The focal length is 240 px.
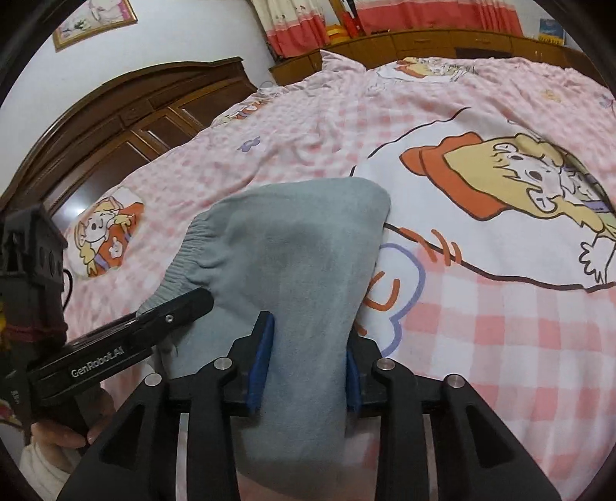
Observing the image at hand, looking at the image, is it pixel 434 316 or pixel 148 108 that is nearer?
pixel 434 316

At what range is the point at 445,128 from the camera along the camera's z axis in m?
0.248

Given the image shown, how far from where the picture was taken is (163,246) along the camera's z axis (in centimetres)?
31.0

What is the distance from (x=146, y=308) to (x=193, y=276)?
4.6cm

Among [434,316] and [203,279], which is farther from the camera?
[203,279]

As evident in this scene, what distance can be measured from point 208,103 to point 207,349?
4.644 ft

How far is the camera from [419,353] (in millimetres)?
99

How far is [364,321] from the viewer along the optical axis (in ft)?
0.389

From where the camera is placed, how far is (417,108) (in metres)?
0.291

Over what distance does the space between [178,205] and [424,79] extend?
0.643 meters

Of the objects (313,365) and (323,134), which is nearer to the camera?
(313,365)

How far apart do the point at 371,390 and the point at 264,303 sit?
68 mm

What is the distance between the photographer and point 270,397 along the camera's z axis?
3.27 inches

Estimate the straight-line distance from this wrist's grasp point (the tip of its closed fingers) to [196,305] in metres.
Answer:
0.073

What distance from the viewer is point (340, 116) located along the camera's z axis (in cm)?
34.7

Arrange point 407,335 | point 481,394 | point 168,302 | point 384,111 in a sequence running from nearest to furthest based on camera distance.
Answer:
point 481,394 → point 407,335 → point 168,302 → point 384,111

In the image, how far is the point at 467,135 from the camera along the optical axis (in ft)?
0.737

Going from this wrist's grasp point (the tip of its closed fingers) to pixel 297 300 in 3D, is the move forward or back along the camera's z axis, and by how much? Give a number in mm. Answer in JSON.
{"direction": "back", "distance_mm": 23}

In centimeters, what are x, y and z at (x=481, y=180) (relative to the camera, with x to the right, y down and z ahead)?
(14.1, -6.4, 14.8)

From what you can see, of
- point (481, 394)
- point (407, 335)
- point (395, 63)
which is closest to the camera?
point (481, 394)

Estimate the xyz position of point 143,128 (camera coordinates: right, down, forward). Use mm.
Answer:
(-737, -585, 746)

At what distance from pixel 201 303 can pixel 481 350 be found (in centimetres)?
16.1

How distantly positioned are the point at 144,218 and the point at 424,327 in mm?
501

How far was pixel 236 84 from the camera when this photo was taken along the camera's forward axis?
124.6 cm

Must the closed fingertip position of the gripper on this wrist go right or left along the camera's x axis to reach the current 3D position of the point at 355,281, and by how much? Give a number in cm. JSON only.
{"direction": "right", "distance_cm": 2.0}

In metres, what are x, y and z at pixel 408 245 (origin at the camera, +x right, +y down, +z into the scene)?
(0.064, -0.009, 0.143)

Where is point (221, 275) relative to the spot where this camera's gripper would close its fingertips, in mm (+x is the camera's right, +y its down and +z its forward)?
(-57, -26, 15)
